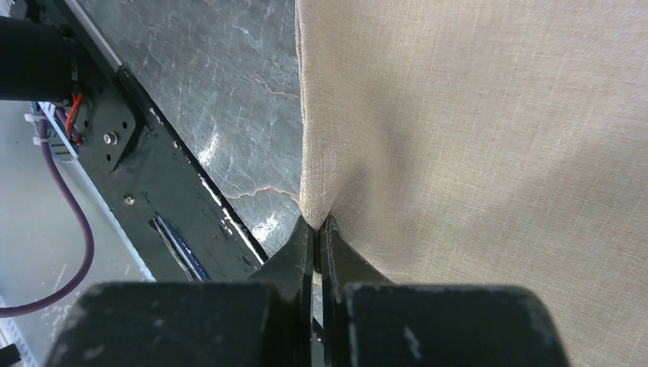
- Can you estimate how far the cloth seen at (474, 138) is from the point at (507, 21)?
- approximately 5.1 cm
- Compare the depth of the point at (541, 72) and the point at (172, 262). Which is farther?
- the point at (172, 262)
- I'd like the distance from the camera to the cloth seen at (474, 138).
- approximately 15.6 cm
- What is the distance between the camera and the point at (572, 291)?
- approximately 14.8 cm
